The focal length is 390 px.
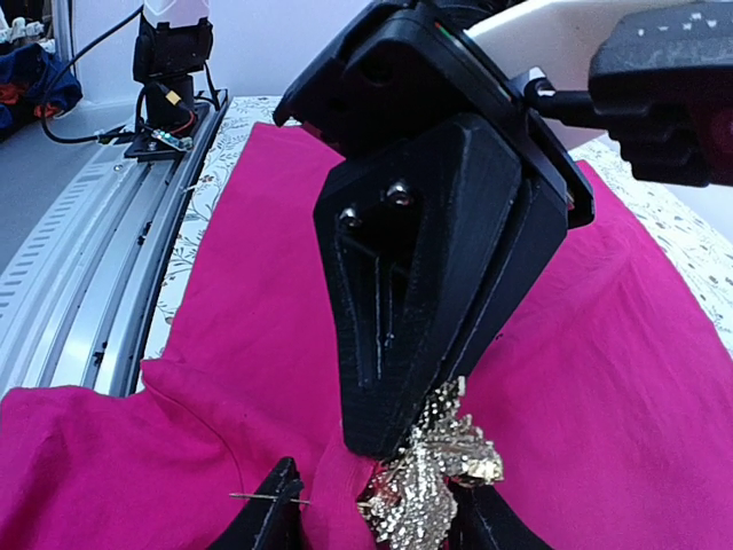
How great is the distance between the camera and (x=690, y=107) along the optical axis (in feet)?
0.164

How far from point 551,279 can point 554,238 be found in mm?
196

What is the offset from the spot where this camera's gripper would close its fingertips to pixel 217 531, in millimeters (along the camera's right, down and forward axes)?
(-58, 43, 22)

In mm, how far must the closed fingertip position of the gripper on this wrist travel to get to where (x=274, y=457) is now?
66

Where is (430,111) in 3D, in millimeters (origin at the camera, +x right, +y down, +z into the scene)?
(14, -37, 85)

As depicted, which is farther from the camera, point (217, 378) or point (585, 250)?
point (585, 250)

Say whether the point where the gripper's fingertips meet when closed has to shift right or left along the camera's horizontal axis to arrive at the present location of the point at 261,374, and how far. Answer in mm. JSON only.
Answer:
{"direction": "left", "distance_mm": 53}

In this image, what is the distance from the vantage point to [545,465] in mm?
155

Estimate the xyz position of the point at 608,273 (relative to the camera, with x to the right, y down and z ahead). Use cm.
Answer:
(20.1, 0.0, 28.6)

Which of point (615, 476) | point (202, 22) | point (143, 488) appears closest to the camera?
point (143, 488)

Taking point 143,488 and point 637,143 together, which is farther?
point 143,488

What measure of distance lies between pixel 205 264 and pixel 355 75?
193 millimetres

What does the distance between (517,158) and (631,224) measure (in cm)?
39.4

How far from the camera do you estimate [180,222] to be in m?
0.277

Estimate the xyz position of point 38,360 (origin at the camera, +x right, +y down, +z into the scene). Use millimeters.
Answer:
(-183, 48, 159)

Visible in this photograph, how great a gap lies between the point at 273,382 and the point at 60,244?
0.212m

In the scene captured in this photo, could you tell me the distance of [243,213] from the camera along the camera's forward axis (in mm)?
290

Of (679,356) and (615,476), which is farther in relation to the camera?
(679,356)

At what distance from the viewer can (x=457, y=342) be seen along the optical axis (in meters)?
0.086

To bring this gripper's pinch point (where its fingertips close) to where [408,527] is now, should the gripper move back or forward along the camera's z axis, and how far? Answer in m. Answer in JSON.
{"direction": "back", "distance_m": 0.028}

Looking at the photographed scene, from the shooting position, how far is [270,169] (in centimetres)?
35.5

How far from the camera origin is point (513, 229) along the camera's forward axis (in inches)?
3.51

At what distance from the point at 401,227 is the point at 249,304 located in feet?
0.454

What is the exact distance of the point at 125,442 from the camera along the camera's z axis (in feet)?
0.443

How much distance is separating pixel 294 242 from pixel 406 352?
198 mm

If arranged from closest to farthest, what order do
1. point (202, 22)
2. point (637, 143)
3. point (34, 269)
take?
point (637, 143) < point (34, 269) < point (202, 22)

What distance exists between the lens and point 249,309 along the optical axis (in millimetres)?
213
